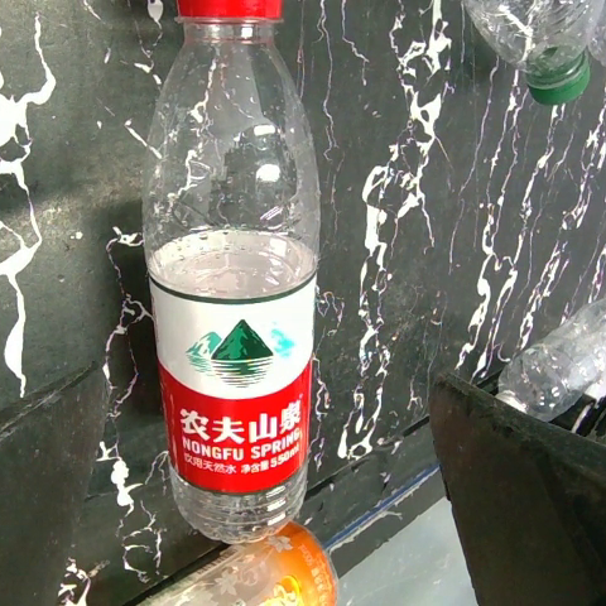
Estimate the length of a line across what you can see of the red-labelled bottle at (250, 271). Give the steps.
True size ≈ 5.7 cm
Edge pixels: (149, 271), (314, 271)
Size in pixels = 314 - 149 = 165 px
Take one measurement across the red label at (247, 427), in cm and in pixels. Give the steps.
True size ≈ 5.6 cm
Edge pixels: (168, 430), (308, 426)
Size in pixels = √((308 - 168)² + (430 - 426)²) = 140 px
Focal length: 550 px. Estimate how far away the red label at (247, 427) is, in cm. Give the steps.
Distance from the camera = focal length × true size / size in pixels = 550 × 5.6 / 140 = 22.0 cm
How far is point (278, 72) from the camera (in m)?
0.171
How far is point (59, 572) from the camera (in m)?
0.119
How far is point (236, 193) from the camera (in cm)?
16.8
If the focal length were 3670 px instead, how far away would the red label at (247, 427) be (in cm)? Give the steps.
Distance from the camera = focal length × true size / size in pixels = 3670 × 5.6 / 140 = 146.8 cm
